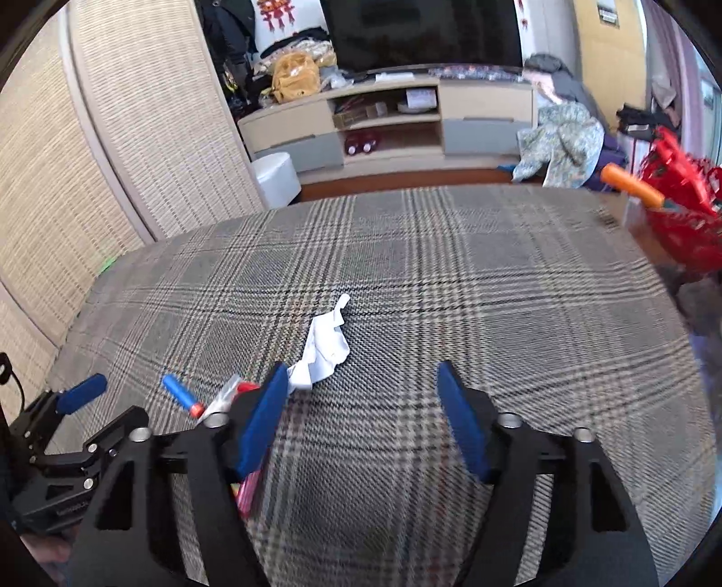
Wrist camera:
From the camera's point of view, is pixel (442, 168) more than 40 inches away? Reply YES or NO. YES
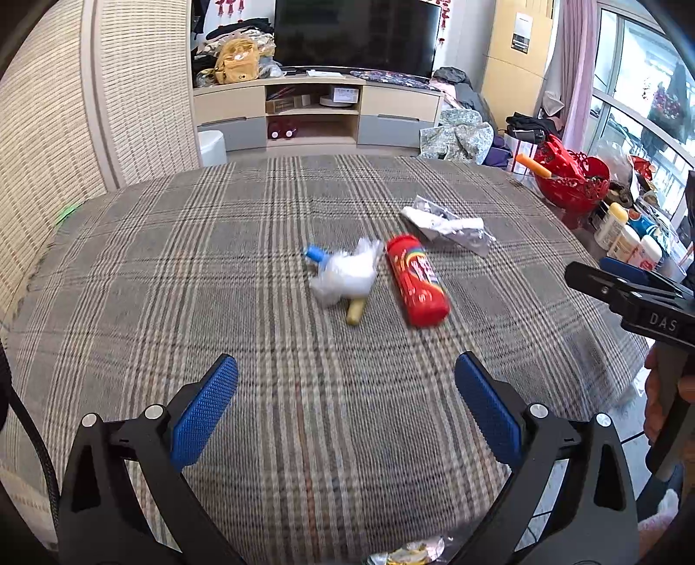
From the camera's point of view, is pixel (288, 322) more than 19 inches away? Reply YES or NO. NO
